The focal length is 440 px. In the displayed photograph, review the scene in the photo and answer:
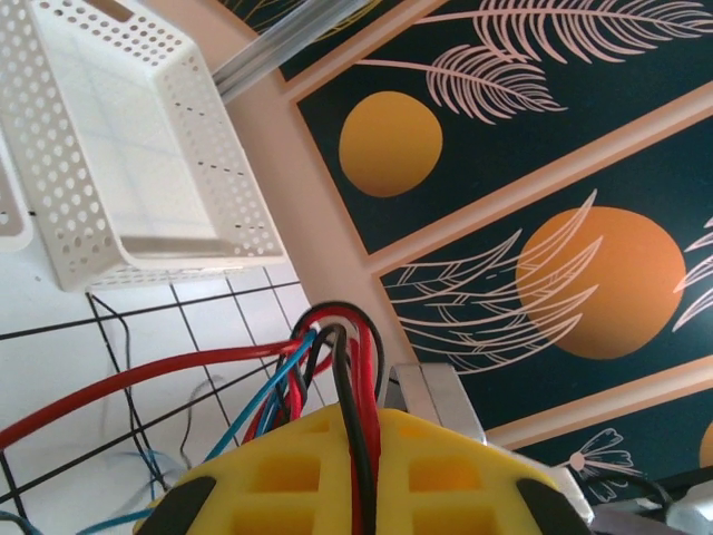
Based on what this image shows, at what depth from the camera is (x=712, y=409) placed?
24.66 inches

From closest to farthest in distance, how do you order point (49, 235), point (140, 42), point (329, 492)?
point (329, 492) → point (49, 235) → point (140, 42)

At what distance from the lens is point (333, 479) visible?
2.52 inches

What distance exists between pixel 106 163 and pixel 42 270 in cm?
15.8

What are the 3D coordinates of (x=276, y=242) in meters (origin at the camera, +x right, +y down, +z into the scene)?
(-0.098, -0.035, 0.556)

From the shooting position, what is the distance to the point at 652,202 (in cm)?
63.1

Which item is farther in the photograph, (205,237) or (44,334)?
(205,237)

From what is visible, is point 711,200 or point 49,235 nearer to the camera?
point 49,235

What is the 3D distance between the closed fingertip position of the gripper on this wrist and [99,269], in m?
0.314

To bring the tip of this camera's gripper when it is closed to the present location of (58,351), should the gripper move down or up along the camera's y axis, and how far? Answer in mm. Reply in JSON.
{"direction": "down", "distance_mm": 28}

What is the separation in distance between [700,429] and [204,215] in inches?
30.01

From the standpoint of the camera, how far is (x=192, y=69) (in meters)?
0.593

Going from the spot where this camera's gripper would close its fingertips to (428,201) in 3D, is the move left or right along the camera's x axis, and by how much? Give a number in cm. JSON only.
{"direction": "right", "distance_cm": 12.2}

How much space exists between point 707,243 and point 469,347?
1.203 feet

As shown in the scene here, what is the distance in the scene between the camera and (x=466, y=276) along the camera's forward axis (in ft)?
2.375

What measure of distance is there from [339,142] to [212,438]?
21.03 inches

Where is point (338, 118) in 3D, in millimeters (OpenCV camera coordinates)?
(-29, -266, 773)

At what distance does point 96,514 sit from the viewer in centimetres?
30.6

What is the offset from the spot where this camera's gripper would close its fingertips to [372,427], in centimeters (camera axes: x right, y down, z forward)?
(0.2, -0.6, -1.5)

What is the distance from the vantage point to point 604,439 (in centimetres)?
67.4

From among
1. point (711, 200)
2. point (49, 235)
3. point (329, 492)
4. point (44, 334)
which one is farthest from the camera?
point (711, 200)

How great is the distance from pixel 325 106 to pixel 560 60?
1.253ft

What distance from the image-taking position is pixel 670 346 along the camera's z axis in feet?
2.090

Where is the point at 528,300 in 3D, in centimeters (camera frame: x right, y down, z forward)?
(27.6, 4.8, 69.5)

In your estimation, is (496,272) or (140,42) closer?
(140,42)

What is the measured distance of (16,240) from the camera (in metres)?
0.253

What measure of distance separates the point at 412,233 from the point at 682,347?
430mm
